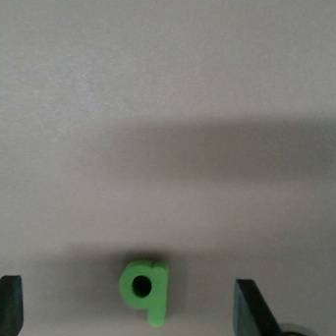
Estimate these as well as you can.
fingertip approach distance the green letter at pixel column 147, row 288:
4 cm
